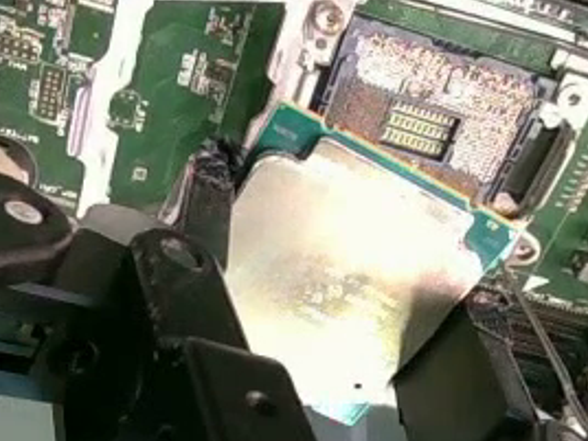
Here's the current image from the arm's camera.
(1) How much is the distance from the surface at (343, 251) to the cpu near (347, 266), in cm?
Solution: about 0.3 centimeters
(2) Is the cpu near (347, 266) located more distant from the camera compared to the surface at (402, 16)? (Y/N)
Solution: N
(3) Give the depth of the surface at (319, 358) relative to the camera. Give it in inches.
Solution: about 6.0 inches
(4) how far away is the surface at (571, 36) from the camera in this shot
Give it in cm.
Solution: about 23.6 centimeters
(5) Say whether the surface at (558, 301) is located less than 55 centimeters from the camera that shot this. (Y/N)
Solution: Y
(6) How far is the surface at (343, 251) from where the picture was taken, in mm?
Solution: about 140 millimeters
